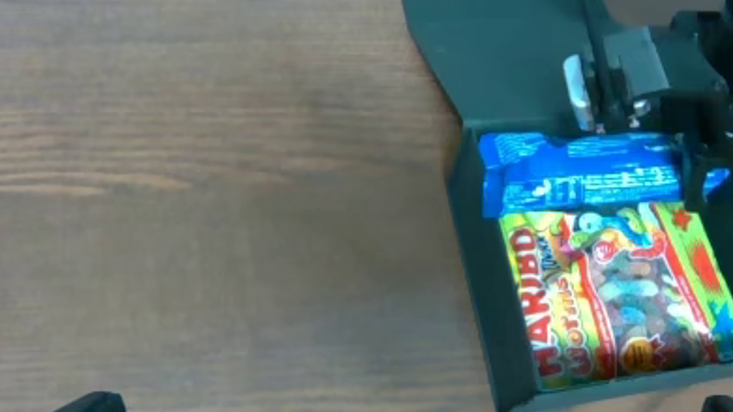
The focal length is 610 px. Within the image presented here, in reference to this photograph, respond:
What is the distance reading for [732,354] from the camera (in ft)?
1.264

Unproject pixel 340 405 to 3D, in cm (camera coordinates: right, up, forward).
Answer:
(-1.6, -12.9, 39.3)

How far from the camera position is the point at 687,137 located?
321mm

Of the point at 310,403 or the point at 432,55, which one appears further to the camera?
the point at 432,55

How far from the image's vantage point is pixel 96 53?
1.678 feet

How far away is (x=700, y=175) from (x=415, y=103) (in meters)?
0.236

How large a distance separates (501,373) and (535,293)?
0.185 ft

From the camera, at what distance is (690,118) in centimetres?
31.1

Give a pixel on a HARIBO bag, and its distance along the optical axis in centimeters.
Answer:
(617, 289), 39.6 centimeters

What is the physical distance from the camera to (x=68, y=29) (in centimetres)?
52.2

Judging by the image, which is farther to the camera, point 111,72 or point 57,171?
point 111,72

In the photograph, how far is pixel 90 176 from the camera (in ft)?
1.507

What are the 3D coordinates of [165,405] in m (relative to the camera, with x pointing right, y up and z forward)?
(-0.125, -0.125, 0.388)

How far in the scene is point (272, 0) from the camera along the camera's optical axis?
55.0 cm

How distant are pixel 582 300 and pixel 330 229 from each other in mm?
183

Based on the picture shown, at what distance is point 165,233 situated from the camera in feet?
1.450

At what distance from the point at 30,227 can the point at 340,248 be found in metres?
0.216

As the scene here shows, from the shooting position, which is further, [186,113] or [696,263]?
[186,113]
